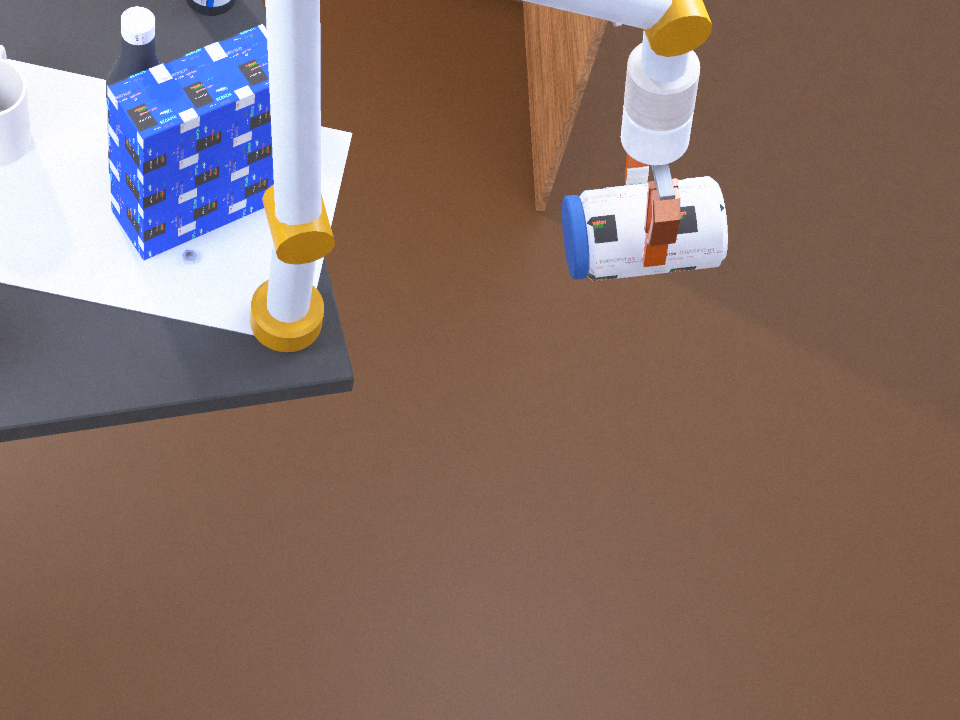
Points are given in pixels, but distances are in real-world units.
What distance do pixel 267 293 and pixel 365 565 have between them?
3.309ft

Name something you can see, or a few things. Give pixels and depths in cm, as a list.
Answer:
- jar [621, 234]: 175.3 cm

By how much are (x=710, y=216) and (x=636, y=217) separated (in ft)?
0.23

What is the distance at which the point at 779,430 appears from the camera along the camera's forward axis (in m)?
2.89

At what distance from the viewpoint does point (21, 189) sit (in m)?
1.80

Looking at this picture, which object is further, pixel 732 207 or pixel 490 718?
pixel 732 207

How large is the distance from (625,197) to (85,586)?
118.0 centimetres

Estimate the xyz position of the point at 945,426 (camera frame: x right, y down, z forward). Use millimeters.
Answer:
(747, 107, 2946)

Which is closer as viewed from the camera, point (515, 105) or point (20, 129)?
point (20, 129)

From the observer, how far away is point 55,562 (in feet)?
8.53

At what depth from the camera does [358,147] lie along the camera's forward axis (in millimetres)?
3034

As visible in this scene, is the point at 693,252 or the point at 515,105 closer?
the point at 693,252

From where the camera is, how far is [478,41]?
3183mm

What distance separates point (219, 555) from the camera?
8.677 ft

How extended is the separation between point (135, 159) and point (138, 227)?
10.6 centimetres

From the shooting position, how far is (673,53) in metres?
1.53

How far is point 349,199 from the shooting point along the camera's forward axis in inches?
117.34

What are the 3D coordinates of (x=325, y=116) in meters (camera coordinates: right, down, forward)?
(-0.257, -0.405, 3.054)
